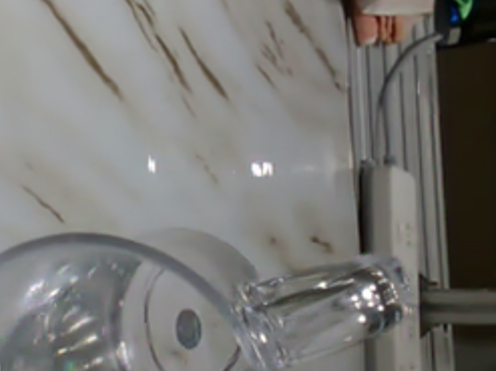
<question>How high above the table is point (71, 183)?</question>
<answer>0.0 inches</answer>
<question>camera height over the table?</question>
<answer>12.5 inches</answer>
